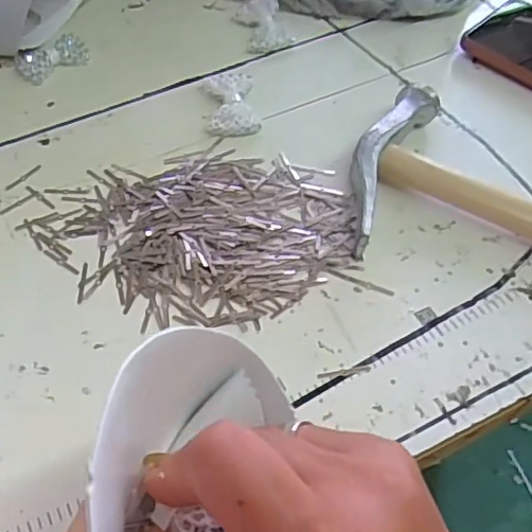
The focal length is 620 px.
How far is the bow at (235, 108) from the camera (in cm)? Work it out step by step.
Edge pixels: (231, 72), (231, 137)
True span ≈ 4.7 cm
Span in pixels = 137 - 72 = 65 px
Depth = focal length * true span / span in pixels = 620 * 4.7 / 65 = 44.8 cm
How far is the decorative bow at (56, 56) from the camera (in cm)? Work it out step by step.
Edge pixels: (18, 73), (86, 45)
True span ≈ 5.9 cm
Span in pixels = sqrt((86 - 18)^2 + (73 - 45)^2) = 74 px
Depth = focal length * true span / span in pixels = 620 * 5.9 / 74 = 49.4 cm
